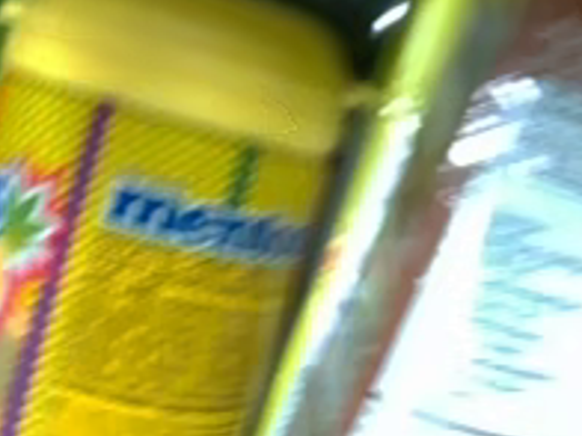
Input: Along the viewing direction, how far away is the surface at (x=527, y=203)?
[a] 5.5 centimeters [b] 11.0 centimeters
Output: b
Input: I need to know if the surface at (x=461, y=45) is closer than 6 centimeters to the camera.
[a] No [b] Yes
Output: a
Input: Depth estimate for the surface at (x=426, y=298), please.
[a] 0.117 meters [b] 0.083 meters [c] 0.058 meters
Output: a
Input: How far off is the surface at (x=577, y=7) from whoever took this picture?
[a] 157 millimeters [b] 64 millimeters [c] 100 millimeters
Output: c
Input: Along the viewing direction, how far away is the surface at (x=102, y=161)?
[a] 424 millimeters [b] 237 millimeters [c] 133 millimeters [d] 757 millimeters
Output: c
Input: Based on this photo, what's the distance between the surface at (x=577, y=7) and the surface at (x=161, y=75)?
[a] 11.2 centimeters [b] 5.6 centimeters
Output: b
